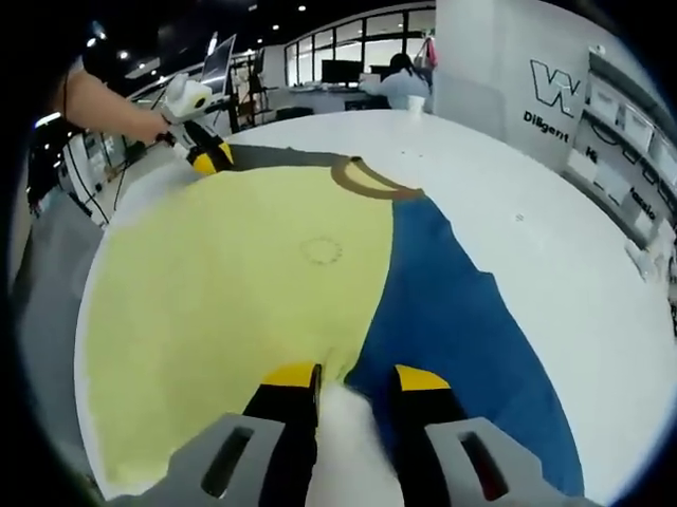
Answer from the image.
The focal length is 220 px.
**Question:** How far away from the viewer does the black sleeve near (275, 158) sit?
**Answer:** 33.3 cm from the camera.

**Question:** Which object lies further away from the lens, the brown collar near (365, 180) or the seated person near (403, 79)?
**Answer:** The seated person.

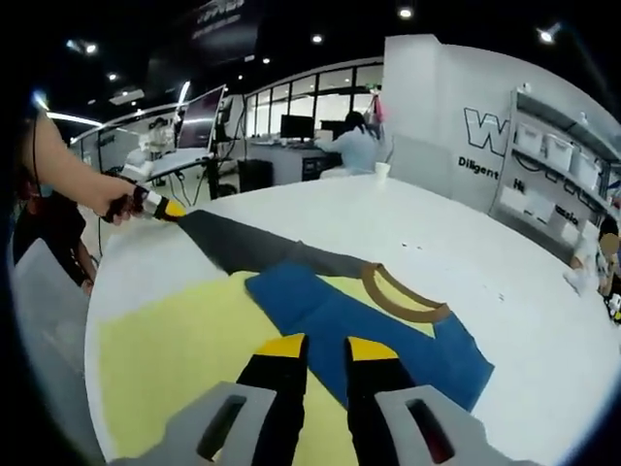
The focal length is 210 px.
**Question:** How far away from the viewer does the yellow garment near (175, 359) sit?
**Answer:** 14.8 cm from the camera.

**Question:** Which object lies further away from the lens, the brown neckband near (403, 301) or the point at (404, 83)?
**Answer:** The point at (404, 83).

